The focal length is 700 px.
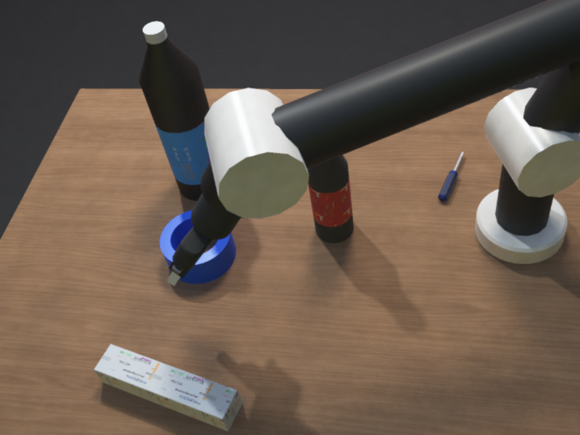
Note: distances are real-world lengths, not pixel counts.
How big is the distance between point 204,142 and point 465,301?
457mm

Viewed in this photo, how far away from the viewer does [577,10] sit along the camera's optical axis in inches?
28.80

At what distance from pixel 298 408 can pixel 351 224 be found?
29.7 cm

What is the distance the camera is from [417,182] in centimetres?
113.0

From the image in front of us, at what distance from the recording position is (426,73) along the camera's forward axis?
28.61 inches

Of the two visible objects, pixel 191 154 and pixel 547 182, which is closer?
pixel 547 182

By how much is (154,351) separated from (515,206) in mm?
542

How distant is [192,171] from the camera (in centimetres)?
111.2

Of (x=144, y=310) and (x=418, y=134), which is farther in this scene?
(x=418, y=134)

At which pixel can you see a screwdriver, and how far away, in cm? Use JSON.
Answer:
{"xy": [449, 182], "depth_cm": 110.1}

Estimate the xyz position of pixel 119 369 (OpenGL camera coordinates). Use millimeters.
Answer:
(-228, -203, -934)

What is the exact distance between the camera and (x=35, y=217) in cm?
119.1

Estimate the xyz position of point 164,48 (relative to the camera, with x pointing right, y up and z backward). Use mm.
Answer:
(-174, 234, -970)

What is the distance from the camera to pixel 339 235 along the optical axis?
1060 millimetres

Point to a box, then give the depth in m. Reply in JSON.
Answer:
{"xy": [170, 386], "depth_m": 0.907}

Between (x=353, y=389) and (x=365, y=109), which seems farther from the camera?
(x=353, y=389)

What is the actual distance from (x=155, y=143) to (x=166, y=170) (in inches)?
3.04

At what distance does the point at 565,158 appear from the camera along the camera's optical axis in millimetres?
857

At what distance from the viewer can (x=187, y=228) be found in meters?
1.091

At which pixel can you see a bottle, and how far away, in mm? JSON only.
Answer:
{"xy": [331, 200], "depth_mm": 996}
